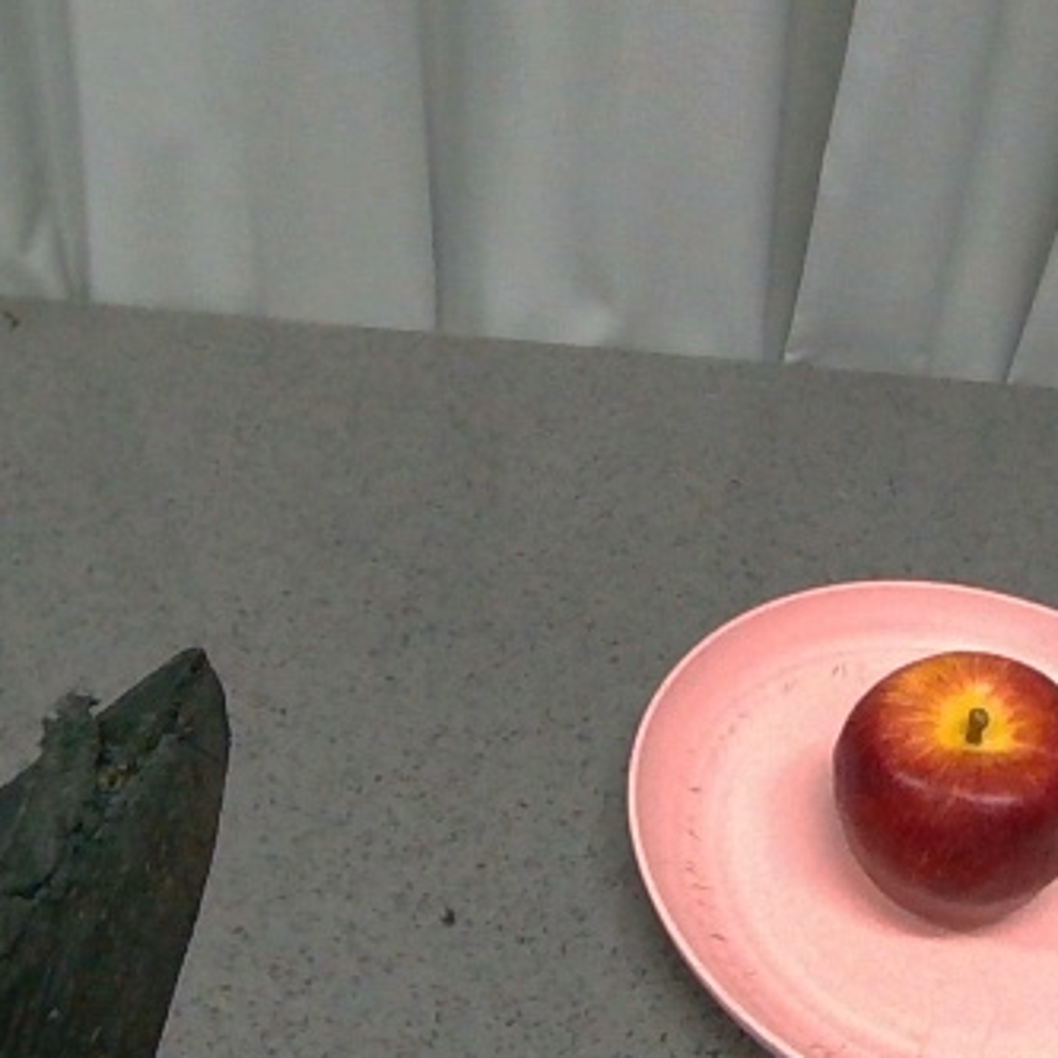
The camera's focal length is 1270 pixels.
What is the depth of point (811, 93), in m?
0.653
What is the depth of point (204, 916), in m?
0.406
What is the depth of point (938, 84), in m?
0.628
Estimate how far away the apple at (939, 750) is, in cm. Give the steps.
Real size ≈ 7.7 cm
Opposite edges: (883, 677), (1045, 885)
Size in pixels = √((1045 − 883)² + (885 − 677)²) = 264 px
Distance from the camera = focal length × real size / size in pixels = 1270 × 7.7 / 264 = 37.0 cm
